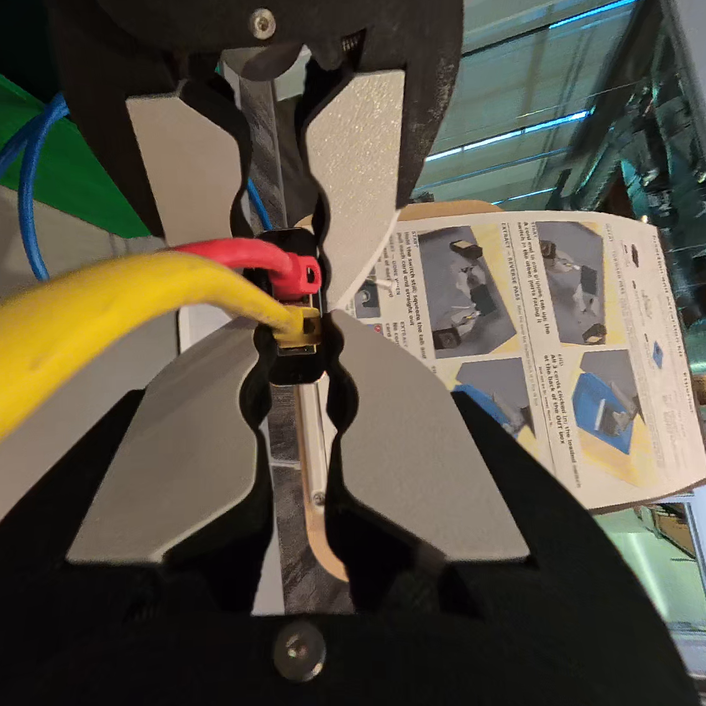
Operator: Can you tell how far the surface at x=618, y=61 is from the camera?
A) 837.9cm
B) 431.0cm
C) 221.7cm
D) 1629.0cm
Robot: B) 431.0cm
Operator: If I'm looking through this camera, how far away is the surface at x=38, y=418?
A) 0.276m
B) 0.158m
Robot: A) 0.276m
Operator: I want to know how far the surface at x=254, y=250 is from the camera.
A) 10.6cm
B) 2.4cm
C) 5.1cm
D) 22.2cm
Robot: A) 10.6cm
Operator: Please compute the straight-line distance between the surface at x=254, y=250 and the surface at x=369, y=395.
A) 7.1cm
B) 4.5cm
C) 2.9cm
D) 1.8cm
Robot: B) 4.5cm
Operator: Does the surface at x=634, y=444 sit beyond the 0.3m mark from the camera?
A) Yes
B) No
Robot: A) Yes
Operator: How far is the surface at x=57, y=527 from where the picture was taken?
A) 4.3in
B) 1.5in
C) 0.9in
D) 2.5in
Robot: D) 2.5in
